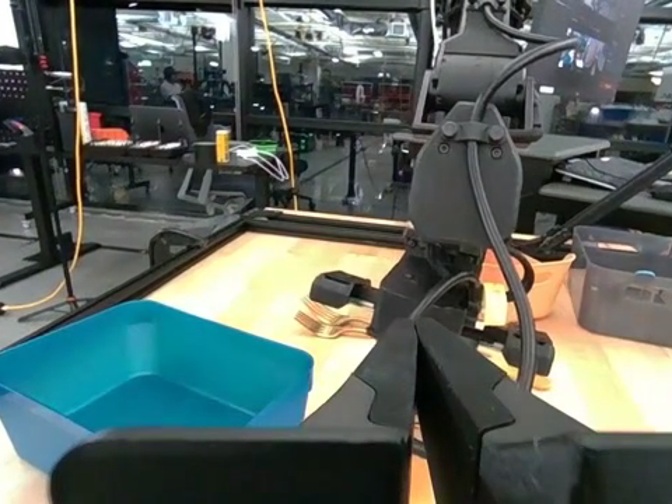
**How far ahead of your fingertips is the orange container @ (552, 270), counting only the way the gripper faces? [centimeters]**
Around 37.6 centimeters to go.

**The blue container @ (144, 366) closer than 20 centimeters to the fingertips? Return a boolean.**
false

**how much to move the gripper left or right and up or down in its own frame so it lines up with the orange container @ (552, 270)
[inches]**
The sideways and vertical offset from the gripper's axis to the orange container @ (552, 270) is 7.7 inches to the right and 5.2 inches down.

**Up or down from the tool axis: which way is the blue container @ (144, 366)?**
In the tool frame, the vertical direction toward the blue container @ (144, 366) is down.

